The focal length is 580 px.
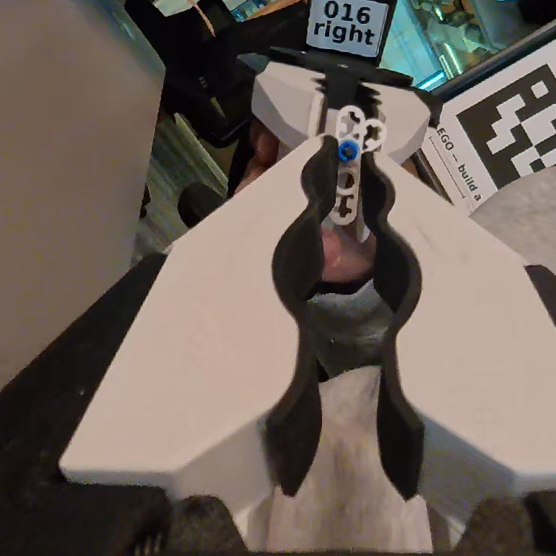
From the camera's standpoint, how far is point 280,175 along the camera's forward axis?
11.6 centimetres

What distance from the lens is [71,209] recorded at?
24.7 cm

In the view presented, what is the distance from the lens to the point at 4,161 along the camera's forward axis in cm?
22.2

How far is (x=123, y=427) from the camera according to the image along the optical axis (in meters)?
0.075

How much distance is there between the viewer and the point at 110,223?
273 mm

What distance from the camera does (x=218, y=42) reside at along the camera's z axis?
2398 millimetres

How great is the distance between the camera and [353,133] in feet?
0.464

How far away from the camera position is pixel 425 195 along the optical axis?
108 millimetres

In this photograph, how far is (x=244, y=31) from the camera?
2.402 meters
